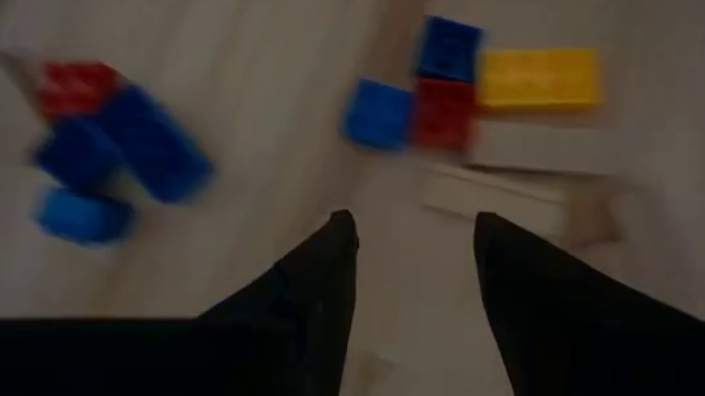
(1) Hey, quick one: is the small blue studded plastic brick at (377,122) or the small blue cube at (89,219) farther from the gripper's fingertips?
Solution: small blue cube
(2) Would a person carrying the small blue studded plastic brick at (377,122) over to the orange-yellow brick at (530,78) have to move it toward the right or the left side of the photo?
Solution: right
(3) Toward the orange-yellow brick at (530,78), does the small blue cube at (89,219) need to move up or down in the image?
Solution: up
